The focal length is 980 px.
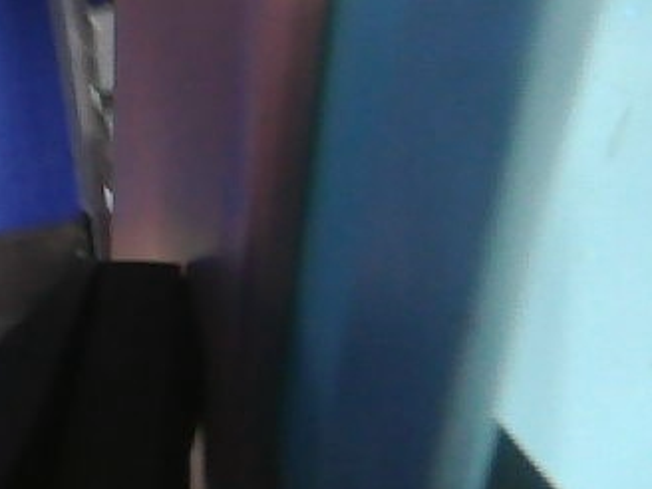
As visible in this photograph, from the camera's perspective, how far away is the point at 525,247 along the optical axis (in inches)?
2.47

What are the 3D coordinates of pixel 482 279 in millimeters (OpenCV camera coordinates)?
(10, 2, 63)

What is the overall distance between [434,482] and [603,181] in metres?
0.107

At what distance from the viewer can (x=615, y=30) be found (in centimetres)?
15.9

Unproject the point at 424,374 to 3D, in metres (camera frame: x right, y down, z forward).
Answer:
(0.006, 0.009, 0.069)

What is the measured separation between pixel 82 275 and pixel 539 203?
6.4 cm

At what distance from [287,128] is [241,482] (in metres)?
0.039

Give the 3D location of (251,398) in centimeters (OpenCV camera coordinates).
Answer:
(-0.7, 1.4, 9.2)

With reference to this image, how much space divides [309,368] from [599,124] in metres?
0.098

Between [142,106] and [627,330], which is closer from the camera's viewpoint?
[142,106]

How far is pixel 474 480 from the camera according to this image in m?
0.073

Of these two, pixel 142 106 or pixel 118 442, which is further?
pixel 142 106

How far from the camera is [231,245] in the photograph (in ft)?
0.295

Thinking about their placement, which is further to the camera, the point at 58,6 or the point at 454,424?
the point at 58,6

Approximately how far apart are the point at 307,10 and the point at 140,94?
60 millimetres

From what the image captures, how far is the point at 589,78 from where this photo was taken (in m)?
0.156

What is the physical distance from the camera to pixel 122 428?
0.276 ft

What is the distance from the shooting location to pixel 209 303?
10.0cm

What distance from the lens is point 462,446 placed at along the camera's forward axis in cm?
7.1

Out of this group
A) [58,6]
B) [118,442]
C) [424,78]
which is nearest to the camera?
[424,78]

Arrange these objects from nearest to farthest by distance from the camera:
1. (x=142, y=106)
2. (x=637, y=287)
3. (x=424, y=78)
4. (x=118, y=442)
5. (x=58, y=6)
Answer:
(x=424, y=78), (x=118, y=442), (x=142, y=106), (x=637, y=287), (x=58, y=6)

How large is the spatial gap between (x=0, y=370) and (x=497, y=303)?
4.5 cm

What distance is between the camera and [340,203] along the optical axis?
0.073m
